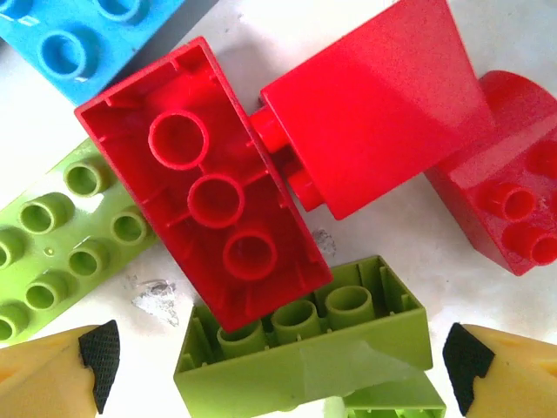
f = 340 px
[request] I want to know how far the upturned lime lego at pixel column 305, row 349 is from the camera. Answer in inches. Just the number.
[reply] 3.3
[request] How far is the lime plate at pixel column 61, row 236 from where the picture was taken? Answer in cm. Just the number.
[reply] 9.4
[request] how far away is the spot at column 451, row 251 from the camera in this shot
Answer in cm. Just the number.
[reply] 11.4
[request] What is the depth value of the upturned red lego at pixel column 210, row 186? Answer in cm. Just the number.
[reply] 8.4
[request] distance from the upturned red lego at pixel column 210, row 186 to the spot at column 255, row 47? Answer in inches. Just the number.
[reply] 1.6
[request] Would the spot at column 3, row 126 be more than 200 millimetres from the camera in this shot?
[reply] No.
